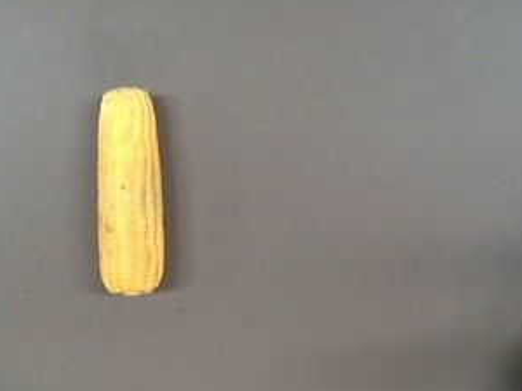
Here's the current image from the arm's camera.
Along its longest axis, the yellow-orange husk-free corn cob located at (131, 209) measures 6 inches.
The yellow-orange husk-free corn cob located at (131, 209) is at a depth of 20 inches.
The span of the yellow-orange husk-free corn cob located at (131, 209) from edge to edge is 2 inches.
